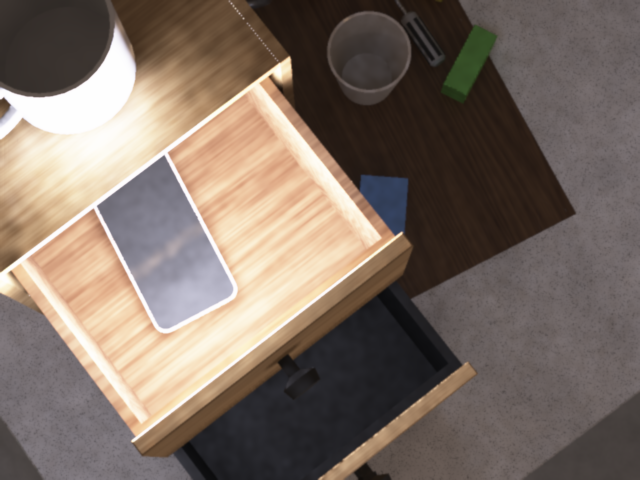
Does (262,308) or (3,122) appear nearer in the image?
(3,122)

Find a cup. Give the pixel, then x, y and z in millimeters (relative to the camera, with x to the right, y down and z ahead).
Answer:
[368,56], at (55, -207, 1634)

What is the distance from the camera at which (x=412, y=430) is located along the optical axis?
157.4 centimetres

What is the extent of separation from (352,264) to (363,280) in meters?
0.033

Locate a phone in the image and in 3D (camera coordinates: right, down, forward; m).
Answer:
(166, 247), at (-0.117, 0.006, 1.099)

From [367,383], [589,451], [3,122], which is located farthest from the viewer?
[589,451]

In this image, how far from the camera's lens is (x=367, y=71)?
5.353 ft

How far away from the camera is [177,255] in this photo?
1098mm

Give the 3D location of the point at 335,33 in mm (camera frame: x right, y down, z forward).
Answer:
(16, -219, 1535)

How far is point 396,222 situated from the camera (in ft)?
5.172

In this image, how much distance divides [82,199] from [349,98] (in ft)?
2.328

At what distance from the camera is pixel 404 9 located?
1634 mm

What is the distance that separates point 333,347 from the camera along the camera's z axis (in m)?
1.255

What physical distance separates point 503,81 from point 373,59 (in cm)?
14.9

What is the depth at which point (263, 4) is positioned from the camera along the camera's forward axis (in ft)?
5.296

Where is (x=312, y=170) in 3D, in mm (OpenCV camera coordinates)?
(-6, -51, 1068)

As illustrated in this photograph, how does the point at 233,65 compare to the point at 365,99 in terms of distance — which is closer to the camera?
the point at 233,65

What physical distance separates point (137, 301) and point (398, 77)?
0.526m

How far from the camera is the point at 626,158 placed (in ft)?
5.313
